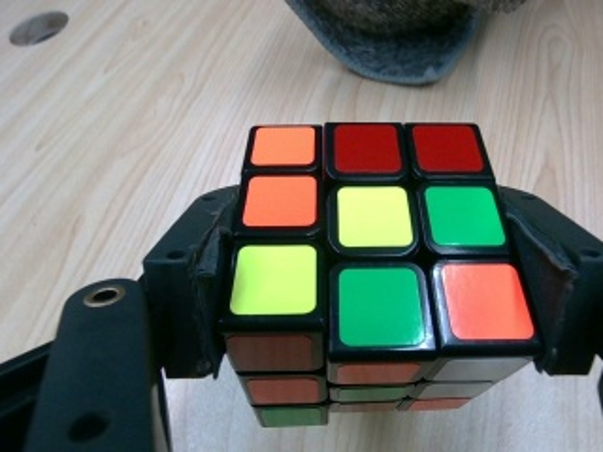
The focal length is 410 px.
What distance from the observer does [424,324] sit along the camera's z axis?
0.073 meters

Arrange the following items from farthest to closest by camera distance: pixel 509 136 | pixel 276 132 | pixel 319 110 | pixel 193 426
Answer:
pixel 319 110 → pixel 509 136 → pixel 193 426 → pixel 276 132

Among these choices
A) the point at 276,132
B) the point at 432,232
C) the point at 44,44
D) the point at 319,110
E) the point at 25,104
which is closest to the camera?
the point at 432,232

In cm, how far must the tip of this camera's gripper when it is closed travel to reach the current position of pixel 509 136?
14.0

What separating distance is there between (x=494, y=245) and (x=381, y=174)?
30 millimetres

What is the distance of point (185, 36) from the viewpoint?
12.42 inches

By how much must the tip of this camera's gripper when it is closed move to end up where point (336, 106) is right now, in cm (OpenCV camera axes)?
(0.2, -7.3, 13.3)

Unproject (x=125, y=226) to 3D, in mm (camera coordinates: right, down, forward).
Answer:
(-91, 1, 222)

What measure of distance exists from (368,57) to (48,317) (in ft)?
0.724

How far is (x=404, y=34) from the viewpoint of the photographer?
0.815 feet

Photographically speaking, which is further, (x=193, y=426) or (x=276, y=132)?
(x=193, y=426)

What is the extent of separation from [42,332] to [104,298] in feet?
0.498

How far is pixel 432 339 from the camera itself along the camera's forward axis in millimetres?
72

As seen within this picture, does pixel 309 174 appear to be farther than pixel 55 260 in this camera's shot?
No

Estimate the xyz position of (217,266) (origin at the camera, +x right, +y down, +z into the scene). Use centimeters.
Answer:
(-1.5, 0.8, 7.8)

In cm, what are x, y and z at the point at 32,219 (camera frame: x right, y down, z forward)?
(-14.7, -0.4, 23.7)

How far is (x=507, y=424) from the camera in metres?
0.137

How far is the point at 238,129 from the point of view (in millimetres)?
248

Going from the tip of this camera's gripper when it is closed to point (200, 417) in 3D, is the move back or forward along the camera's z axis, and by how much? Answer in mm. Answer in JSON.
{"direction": "forward", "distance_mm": 51}

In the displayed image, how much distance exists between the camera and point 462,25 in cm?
24.5

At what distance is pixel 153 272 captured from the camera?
0.237 ft

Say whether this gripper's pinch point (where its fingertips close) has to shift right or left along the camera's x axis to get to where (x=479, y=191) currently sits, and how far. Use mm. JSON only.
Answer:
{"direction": "right", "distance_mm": 21}

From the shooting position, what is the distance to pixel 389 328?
0.074 metres

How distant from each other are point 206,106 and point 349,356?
227 millimetres

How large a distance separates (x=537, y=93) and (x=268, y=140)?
0.191m

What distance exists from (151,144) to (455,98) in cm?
18.1

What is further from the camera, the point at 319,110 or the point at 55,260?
the point at 319,110
